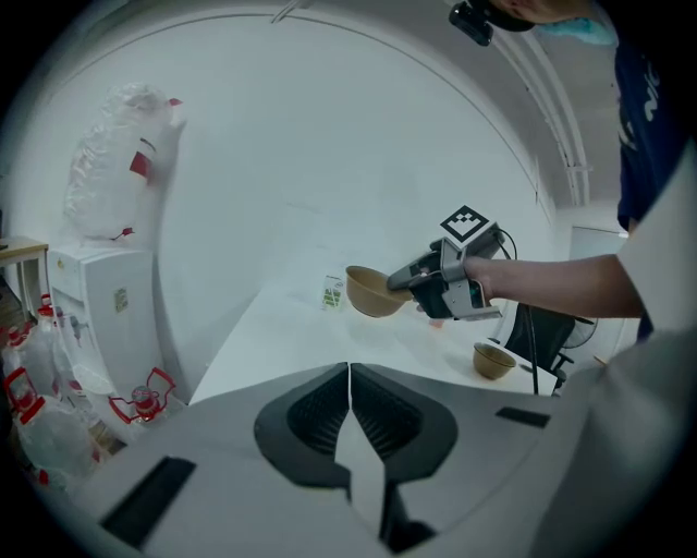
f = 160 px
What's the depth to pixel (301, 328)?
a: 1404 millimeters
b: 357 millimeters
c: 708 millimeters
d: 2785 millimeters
b
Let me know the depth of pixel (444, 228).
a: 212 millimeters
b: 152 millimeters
a
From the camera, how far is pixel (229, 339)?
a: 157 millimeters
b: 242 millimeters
b
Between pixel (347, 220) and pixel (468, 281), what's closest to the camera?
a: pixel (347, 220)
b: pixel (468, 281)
b
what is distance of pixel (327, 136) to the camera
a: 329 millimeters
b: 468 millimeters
b
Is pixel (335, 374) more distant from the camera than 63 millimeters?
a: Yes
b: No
a
